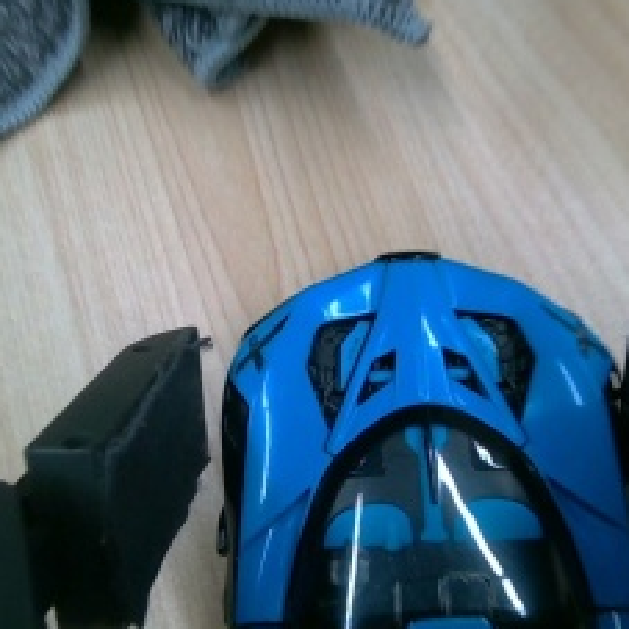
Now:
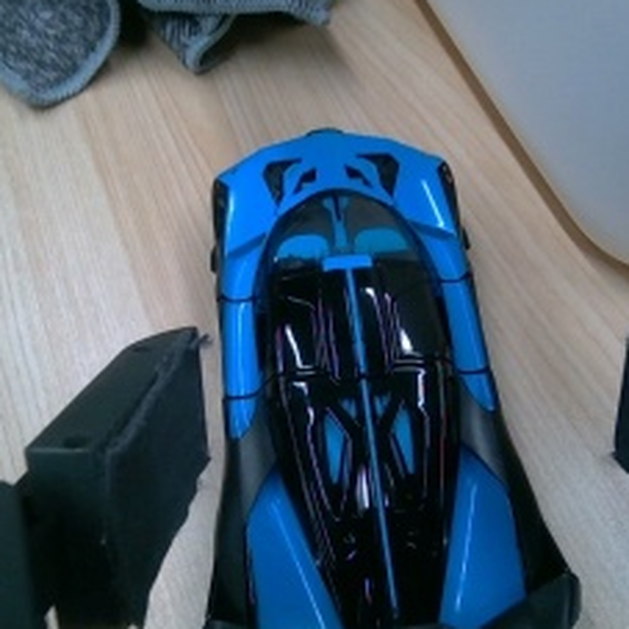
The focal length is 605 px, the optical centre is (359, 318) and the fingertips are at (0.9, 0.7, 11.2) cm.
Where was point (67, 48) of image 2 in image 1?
[14, 46]
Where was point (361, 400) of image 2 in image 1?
out of view
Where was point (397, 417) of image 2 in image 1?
out of view
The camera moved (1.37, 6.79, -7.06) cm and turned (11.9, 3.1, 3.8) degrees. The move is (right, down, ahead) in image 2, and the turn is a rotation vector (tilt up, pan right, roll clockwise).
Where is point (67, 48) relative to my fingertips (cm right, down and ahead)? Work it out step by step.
Same point in image 1: (14, 46)
Lens distortion: small
With the camera's turn undone = (14, 46) rotated by (-11.9, -3.1, -3.8) degrees = (-19, 203)
Parallax in y = 203 - 48 = 155 px
Pixels from centre = 203 - 318 = -115 px
Depth = (focal length * move down - pixels from centre * move ahead) / parallax = (605 * 6.79 - (-115) * (-7.06)) / 155 = (4107.95 - 811.9) / 155 = 3296.05 / 155 = 21.3 cm
Right of the camera: about -10.4 cm
Down from the camera: about -9.6 cm
Offset = (right, down, depth) - fingertips = (-10.4, -9.6, 21.3) - (0.9, 0.7, 11.2) = (-11.3, -10.3, 10.1) cm
Is that point where the fingertips would close? no
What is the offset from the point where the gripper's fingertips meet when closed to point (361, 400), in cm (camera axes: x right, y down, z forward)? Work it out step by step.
Same point in image 1: out of view, so can't triangulate
Estimated depth: about 12.8 cm
Right of the camera = (x - centre x) * depth / focal length = (361 - 359) * 12.8 / 605 = 0.0 cm
Down from the camera = (y - centre y) * depth / focal length = (400 - 318) * 12.8 / 605 = 1.7 cm
Offset = (right, down, depth) - fingertips = (0.0, 1.7, 12.8) - (0.9, 0.7, 11.2) = (-0.9, 1.0, 1.6) cm
Is that point where the fingertips would close? maybe
